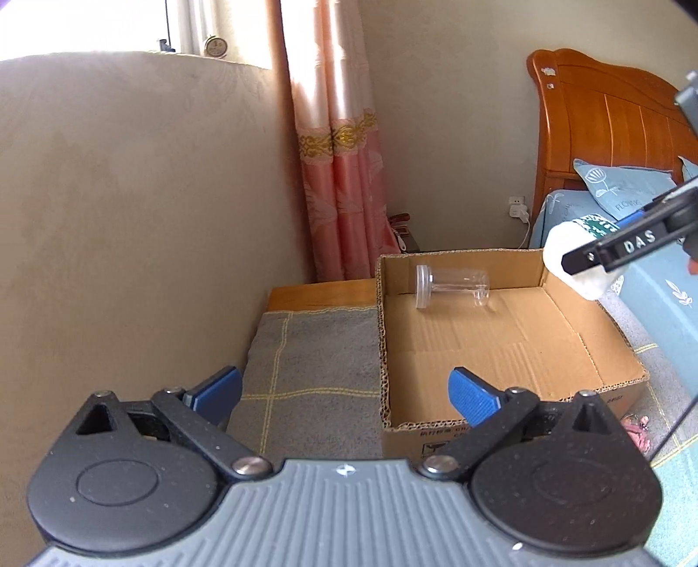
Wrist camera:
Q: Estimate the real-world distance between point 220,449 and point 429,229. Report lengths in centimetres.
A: 147.5 cm
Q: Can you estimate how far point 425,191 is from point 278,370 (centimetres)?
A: 119.2 cm
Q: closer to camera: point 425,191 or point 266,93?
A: point 266,93
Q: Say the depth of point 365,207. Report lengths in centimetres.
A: 78.9 cm
